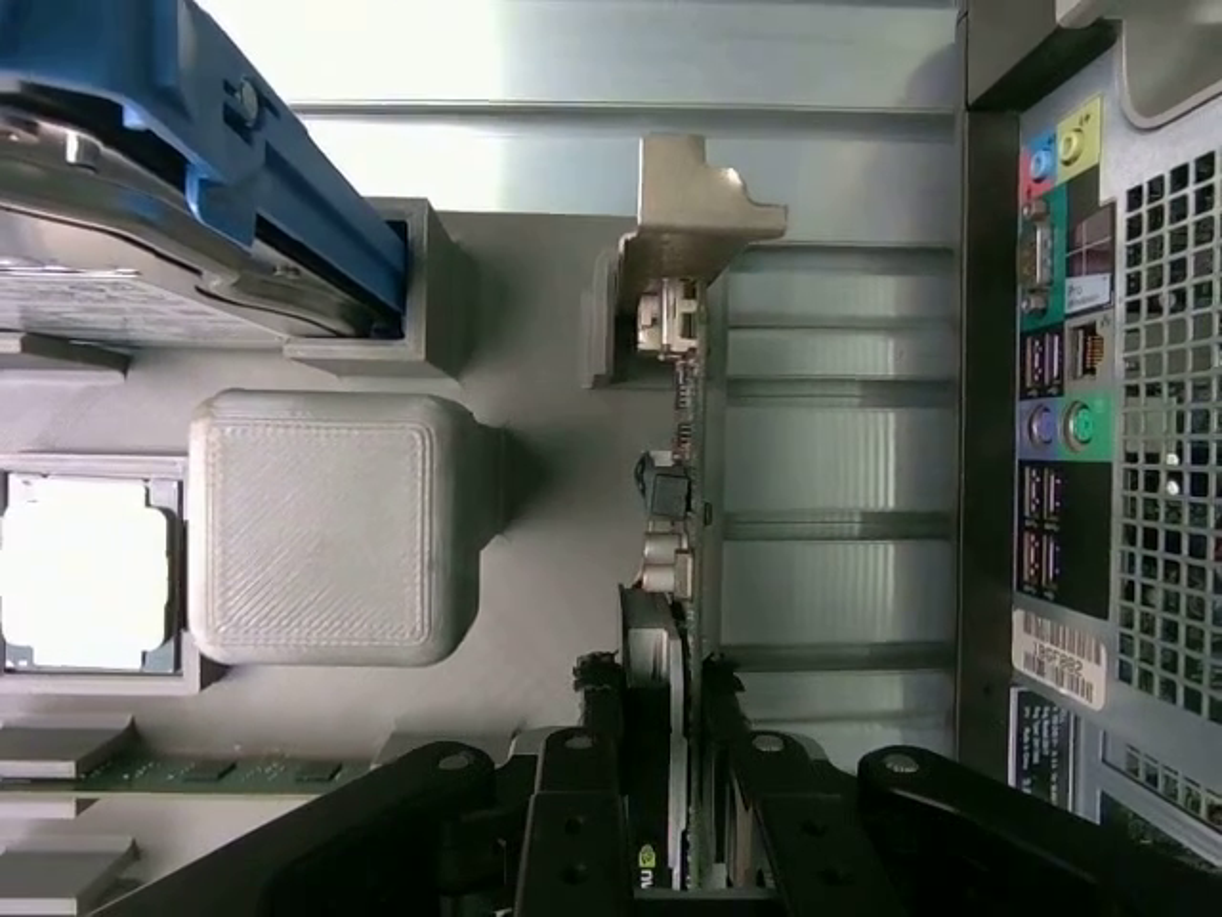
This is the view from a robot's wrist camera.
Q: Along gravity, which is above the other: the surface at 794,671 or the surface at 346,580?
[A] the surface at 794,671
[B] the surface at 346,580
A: B
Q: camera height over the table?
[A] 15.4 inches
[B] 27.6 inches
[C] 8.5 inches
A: C
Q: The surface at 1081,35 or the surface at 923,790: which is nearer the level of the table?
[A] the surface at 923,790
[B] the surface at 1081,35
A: B
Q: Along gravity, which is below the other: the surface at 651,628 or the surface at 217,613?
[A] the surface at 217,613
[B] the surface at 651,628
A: B
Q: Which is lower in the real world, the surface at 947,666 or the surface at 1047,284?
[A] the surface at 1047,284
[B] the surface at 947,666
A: B
